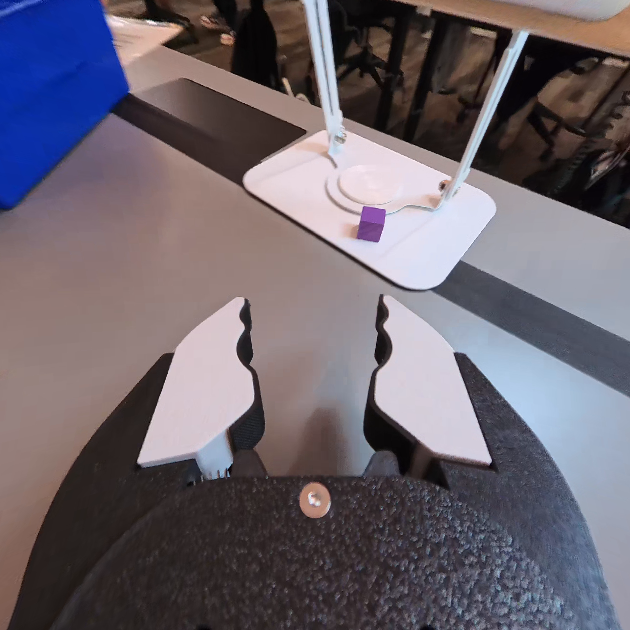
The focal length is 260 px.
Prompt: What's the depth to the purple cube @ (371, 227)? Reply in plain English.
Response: The purple cube @ (371, 227) is at a depth of 22.1 cm.

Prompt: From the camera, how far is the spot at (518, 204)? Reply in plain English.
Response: The spot at (518, 204) is at a depth of 27.4 cm.

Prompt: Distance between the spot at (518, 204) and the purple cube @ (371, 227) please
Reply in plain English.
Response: As the crow flies, the spot at (518, 204) to the purple cube @ (371, 227) is 17.7 cm.

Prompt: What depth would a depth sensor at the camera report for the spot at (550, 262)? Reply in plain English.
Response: The spot at (550, 262) appears at a camera distance of 23.4 cm.

